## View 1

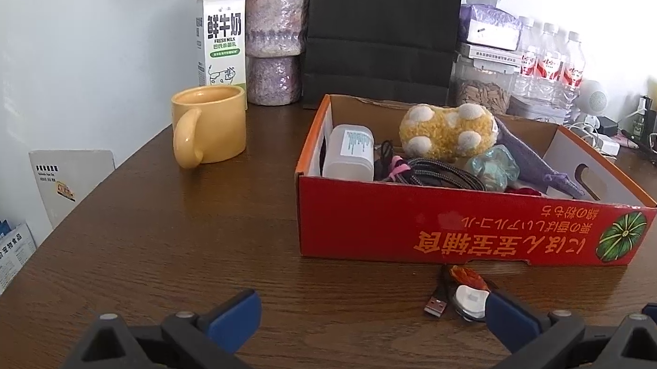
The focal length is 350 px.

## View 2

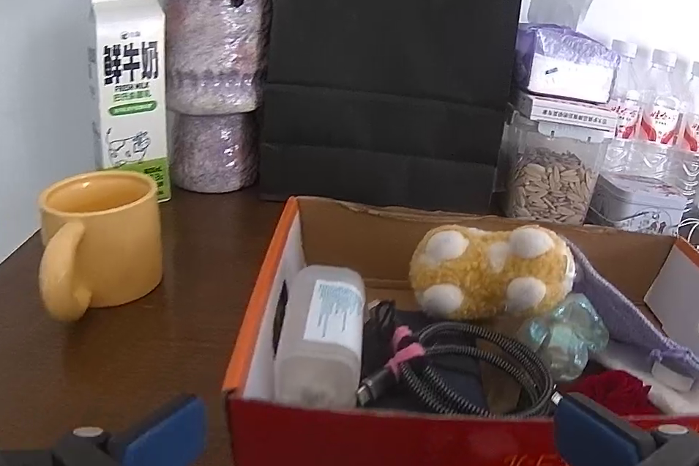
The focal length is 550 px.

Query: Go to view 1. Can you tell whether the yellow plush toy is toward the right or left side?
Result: right
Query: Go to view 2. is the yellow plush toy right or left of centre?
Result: right
